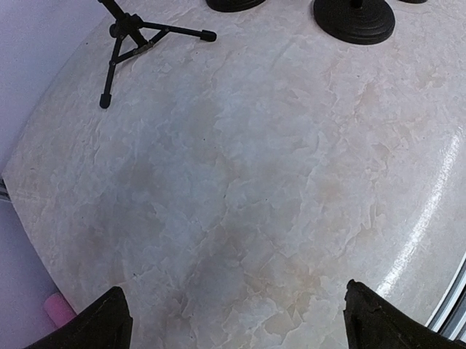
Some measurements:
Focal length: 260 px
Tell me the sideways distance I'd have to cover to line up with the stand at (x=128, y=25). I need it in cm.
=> 14.0 cm to the left.
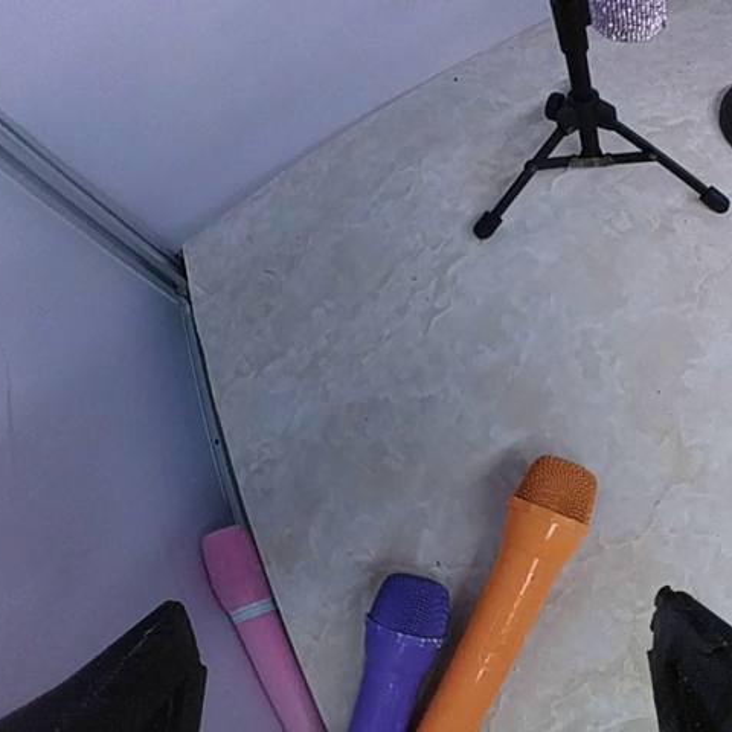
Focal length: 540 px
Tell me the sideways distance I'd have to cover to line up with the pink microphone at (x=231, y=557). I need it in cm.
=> 13.6 cm to the left.
